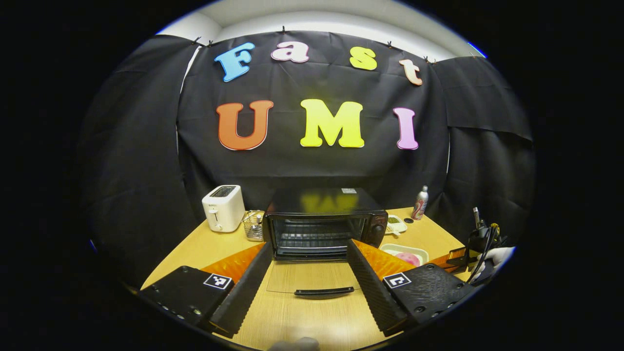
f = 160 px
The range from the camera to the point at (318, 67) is 25.9 inches.
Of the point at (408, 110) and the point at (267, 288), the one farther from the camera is the point at (408, 110).
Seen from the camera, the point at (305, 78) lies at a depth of 26.4 inches.
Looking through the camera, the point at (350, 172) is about 31.4 inches away.
